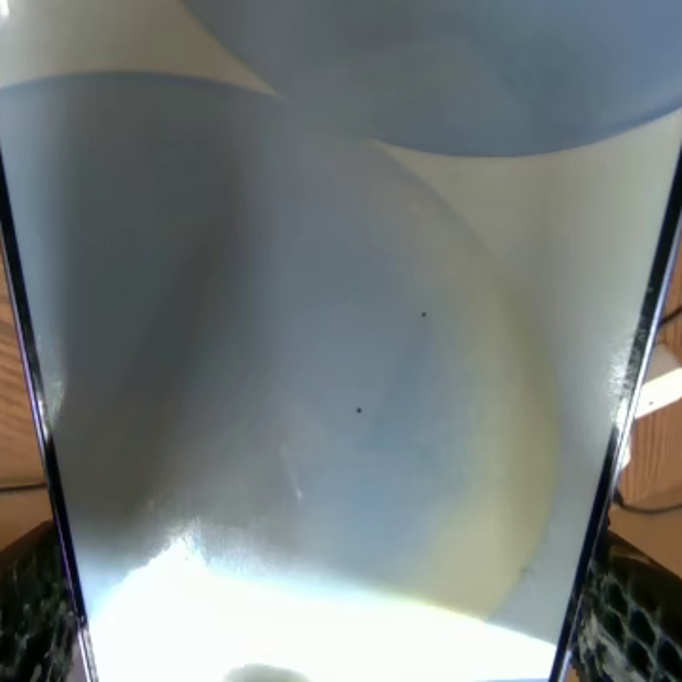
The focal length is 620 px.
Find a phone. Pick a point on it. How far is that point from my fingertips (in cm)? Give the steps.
Where the fingertips would meet: pixel (331, 559), depth ≈ 9.5 cm
Phone: pixel (341, 196), depth ≈ 6.7 cm
Forward = object depth - fingertip depth = 6.7 - 9.5 = -2.8 cm
Right of the fingertips ≈ 0.1 cm
Down from the fingertips ≈ -4.9 cm
Distance = sqrt(forward^2 + right^2 + down^2) = sqrt((-2.8)^2 + 0.1^2 + (-4.9)^2) = 5.6 cm
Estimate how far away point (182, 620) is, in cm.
8.9
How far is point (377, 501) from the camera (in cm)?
8.1
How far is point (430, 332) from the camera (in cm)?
7.2
